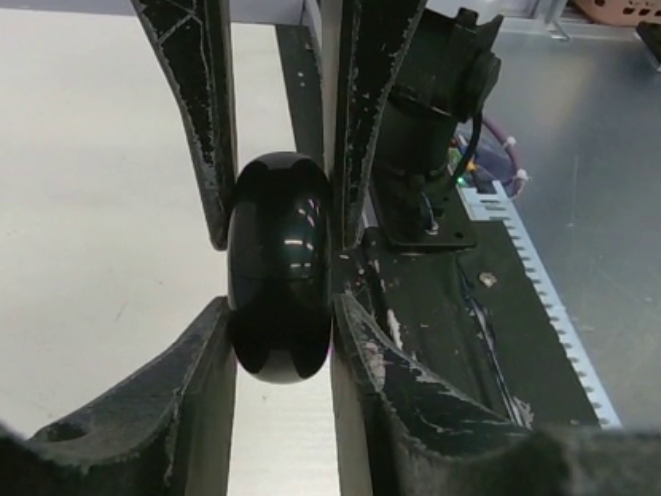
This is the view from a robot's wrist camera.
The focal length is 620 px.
measured depth of pixel (456, 412) = 8cm.
measured depth of pixel (26, 254) = 40cm.
measured depth of pixel (421, 211) = 47cm.
measured depth of pixel (104, 109) = 51cm.
measured depth of pixel (555, 208) = 52cm.
